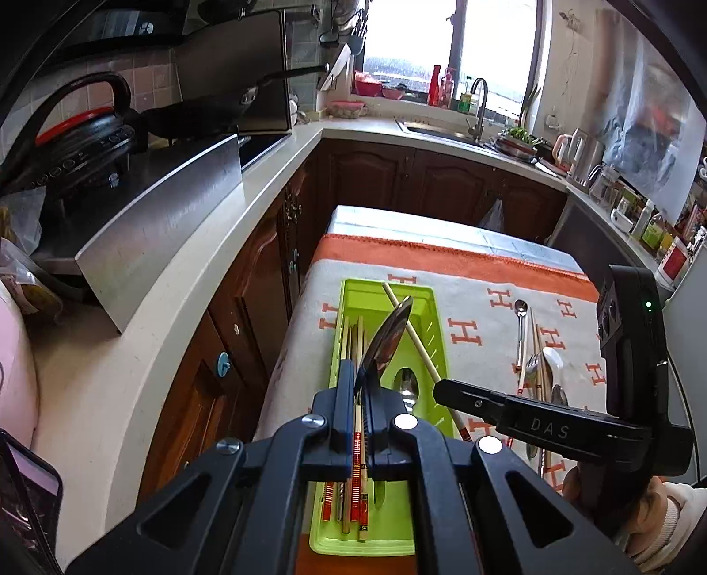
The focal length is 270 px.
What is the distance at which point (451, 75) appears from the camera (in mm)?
1040

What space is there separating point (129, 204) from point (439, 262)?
458 mm

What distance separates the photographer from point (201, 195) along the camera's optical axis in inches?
12.00

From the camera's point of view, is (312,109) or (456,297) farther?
(312,109)

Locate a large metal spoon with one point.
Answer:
[387,339]

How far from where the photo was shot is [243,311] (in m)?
0.444

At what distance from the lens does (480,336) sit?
350 mm

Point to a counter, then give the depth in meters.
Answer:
(177, 283), 0.237 meters

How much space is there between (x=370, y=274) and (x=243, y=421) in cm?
35.3

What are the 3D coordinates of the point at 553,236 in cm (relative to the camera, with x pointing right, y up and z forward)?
(93.9, 29.5, 98.4)

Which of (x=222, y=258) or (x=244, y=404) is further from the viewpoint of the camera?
(x=244, y=404)

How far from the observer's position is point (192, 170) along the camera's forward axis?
26.7 cm

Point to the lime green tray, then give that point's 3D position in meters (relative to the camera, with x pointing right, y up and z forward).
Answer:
(431,310), at (0.099, -0.014, 0.327)

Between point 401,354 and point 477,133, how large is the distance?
1361 mm

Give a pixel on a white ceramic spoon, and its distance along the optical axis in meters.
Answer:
(550, 358), 0.309 meters

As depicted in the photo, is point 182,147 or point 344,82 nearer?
point 182,147

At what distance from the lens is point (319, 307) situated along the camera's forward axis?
0.363m

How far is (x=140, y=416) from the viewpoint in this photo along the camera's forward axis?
0.489ft

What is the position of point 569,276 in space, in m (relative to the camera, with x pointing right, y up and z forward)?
(0.519, 0.055, 0.493)

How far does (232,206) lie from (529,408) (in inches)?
16.08

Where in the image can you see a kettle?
(582,156)

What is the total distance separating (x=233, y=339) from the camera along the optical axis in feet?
1.300
